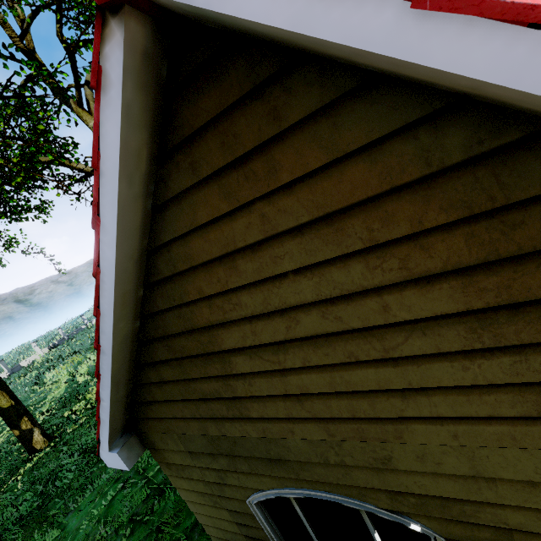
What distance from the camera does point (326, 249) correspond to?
5.24 feet

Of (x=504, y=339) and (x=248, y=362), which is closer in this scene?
(x=504, y=339)

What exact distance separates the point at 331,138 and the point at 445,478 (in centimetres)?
243

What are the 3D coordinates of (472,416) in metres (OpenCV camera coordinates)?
(1.25, 0.90, 1.67)

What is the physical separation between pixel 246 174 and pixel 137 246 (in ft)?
3.38

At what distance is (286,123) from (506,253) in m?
1.24

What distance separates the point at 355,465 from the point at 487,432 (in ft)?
3.36

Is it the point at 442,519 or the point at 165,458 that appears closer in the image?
the point at 442,519

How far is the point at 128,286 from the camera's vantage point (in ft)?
7.12

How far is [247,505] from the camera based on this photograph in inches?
126

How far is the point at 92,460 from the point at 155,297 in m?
10.7

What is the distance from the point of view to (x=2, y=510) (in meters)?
8.77

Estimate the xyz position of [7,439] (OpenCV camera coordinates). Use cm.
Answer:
(-1363, 877, 1400)

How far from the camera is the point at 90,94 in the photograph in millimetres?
14867

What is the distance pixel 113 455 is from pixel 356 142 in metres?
4.29

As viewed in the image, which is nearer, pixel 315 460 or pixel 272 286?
pixel 272 286

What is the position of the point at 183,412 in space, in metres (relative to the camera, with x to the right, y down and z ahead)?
(-0.95, 1.54, 2.93)

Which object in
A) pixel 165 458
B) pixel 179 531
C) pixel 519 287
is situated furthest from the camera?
pixel 179 531

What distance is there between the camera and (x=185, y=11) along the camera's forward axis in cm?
122

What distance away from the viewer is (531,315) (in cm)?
135

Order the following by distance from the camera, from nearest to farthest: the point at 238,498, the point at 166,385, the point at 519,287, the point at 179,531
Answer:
1. the point at 519,287
2. the point at 166,385
3. the point at 238,498
4. the point at 179,531

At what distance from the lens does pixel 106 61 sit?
4.33 ft

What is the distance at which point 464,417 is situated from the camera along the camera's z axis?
171cm
